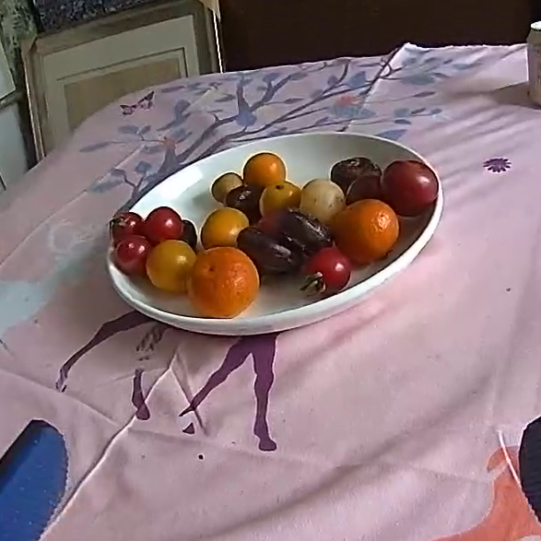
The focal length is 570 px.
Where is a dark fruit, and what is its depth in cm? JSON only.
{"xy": [411, 188], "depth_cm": 38.2}
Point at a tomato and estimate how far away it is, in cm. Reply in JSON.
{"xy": [160, 225], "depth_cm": 41.7}
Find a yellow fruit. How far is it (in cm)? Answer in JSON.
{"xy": [222, 229], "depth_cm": 41.6}
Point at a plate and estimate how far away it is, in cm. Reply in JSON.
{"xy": [309, 154], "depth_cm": 51.7}
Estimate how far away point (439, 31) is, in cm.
126.0
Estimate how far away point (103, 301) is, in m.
0.432
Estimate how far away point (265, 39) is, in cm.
138.8
